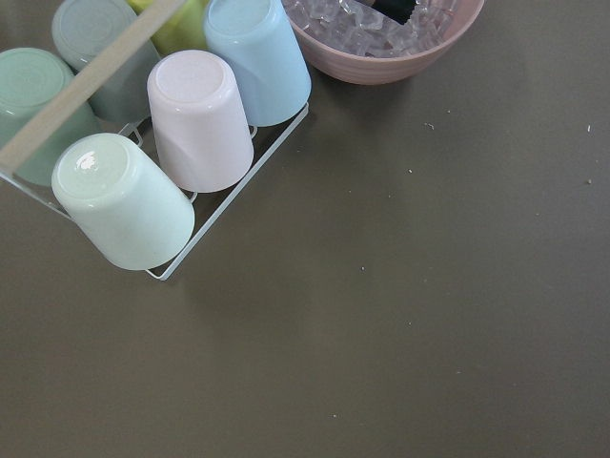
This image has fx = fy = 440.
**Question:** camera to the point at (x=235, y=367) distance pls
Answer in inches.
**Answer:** roughly 15.7 inches

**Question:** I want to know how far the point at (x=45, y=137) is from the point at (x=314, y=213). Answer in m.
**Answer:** roughly 0.238 metres

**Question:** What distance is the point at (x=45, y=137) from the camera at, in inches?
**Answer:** roughly 10.6 inches

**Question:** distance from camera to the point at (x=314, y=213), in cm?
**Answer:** roughly 43.3 centimetres

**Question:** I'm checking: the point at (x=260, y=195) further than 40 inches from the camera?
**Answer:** nope

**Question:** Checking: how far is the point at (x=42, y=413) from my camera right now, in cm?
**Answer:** roughly 38.9 centimetres

